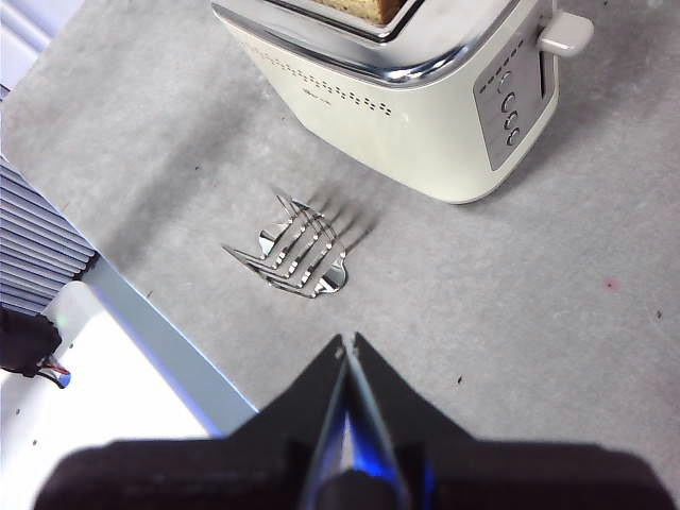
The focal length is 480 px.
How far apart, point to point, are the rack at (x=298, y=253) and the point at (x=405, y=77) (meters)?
0.237m
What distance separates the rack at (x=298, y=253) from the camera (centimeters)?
47.4cm
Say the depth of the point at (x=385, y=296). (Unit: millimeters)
423mm
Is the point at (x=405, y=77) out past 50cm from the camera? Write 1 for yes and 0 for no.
0
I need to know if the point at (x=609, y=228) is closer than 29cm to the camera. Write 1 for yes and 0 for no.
0
